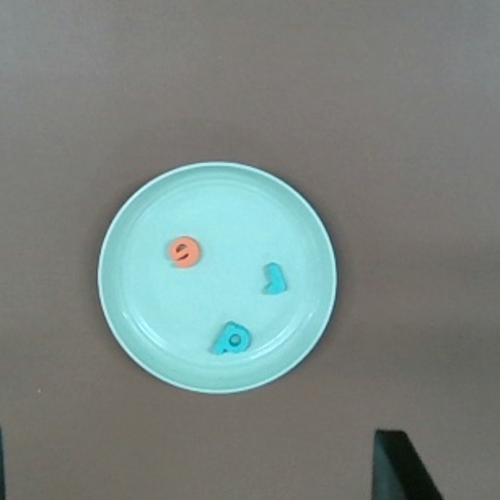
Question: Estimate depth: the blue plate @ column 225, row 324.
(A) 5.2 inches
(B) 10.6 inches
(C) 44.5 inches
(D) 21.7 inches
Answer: D

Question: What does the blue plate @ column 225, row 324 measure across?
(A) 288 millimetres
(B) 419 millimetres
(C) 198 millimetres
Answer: C

